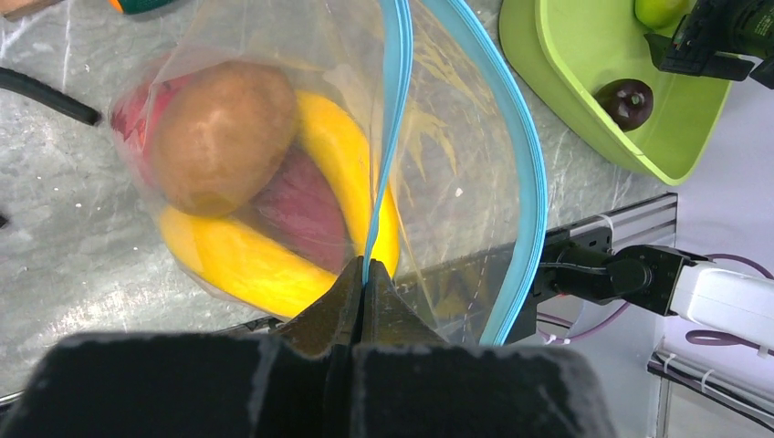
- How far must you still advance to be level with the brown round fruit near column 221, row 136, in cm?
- About 7.3 cm.
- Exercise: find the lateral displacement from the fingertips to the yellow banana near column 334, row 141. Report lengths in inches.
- 1.0 in left.
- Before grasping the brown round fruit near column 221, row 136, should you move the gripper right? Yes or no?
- No.
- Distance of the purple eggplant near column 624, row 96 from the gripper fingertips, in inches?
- About 17.4 in.
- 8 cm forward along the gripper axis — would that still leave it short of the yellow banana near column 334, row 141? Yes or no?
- Yes.
